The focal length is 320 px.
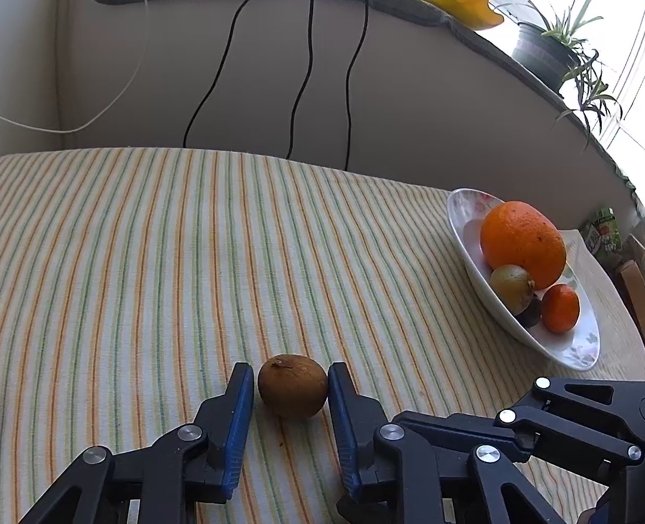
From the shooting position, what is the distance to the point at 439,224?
0.26 m

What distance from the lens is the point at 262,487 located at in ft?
0.30

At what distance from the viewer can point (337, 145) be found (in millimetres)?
425

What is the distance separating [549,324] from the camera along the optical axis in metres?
0.20

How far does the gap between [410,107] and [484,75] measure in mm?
137

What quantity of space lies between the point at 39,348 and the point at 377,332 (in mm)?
160

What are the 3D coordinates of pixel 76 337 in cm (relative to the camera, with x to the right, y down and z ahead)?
(-10.2, 3.0, 10.2)

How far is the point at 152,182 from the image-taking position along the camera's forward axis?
181 mm

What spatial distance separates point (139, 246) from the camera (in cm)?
14.4

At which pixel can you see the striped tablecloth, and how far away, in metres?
(172, 256), 0.148 metres

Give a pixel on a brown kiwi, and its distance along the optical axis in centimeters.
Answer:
[293, 386], 10.4 centimeters

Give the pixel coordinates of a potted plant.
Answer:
(552, 47)

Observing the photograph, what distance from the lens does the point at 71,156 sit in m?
0.17

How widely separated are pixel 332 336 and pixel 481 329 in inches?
4.25

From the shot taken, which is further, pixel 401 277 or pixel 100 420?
pixel 401 277

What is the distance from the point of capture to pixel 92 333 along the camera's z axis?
0.11m

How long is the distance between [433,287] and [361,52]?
29.7 centimetres

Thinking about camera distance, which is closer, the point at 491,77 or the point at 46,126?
the point at 46,126

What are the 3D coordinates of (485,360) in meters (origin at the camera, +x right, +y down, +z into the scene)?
(0.101, 0.057, 0.171)

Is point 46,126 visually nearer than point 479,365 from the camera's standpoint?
No
